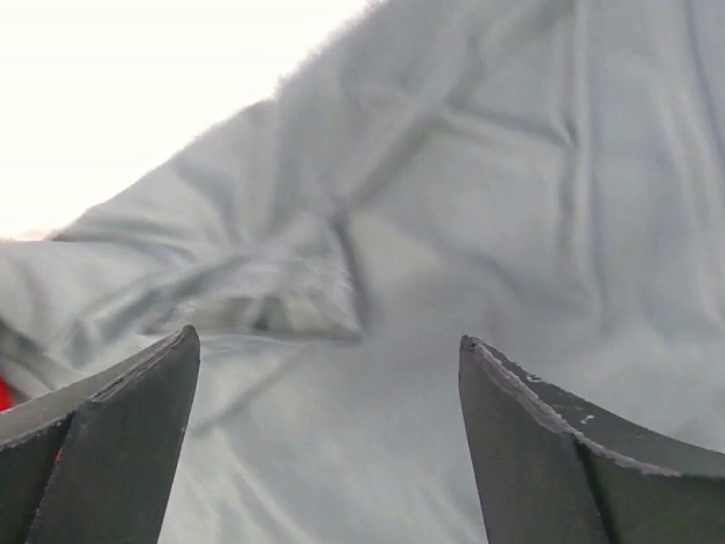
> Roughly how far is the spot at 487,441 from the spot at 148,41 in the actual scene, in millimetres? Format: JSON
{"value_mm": 307}
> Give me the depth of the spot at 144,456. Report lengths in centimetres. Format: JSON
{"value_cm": 10.8}
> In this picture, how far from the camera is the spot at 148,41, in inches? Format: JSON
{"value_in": 12.4}
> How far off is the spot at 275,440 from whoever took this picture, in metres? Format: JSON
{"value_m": 0.302}
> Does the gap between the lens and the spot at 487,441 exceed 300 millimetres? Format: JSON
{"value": false}
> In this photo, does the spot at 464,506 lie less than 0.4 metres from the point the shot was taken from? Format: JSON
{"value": true}
